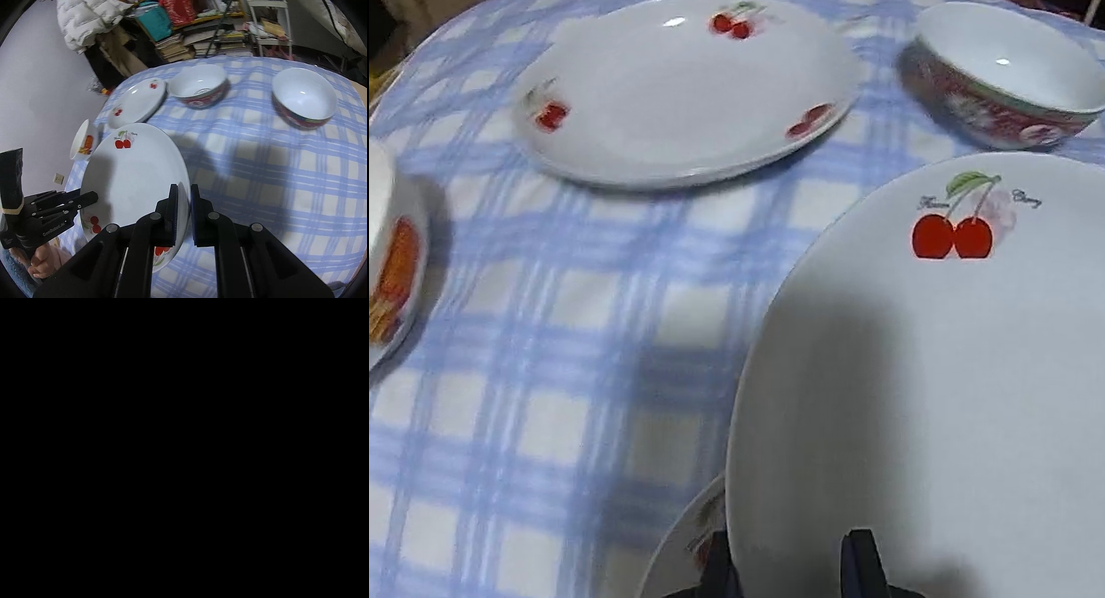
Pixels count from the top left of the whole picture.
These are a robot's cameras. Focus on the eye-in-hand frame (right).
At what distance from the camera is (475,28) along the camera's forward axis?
1.327 feet

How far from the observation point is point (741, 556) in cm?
10.0

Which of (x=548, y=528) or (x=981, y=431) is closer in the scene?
(x=981, y=431)

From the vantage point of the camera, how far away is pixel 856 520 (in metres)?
0.12

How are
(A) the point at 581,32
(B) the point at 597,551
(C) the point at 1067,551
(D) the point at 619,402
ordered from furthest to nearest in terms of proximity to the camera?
(A) the point at 581,32 > (D) the point at 619,402 > (B) the point at 597,551 > (C) the point at 1067,551

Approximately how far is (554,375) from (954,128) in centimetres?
23.9

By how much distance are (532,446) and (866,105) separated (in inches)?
9.26

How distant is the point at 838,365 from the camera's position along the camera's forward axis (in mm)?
134

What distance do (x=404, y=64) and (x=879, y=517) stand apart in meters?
0.54

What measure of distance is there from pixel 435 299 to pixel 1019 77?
353 mm

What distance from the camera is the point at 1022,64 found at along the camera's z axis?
0.29m

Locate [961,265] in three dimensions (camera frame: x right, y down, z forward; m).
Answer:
(0.063, -0.011, 0.147)

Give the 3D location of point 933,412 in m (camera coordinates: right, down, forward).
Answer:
(0.052, 0.029, 0.138)

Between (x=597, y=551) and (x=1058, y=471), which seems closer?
(x=1058, y=471)

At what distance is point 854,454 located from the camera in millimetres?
130

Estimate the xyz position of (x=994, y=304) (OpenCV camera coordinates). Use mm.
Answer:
(74, 0, 146)

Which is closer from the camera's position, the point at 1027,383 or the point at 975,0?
the point at 1027,383

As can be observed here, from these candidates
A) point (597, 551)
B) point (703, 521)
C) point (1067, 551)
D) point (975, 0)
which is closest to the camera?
point (1067, 551)

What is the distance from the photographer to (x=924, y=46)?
248 millimetres

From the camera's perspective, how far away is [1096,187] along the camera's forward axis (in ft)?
0.45

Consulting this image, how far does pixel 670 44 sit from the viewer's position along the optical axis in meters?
0.33

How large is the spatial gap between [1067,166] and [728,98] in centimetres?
20.3

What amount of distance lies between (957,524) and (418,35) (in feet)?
3.76
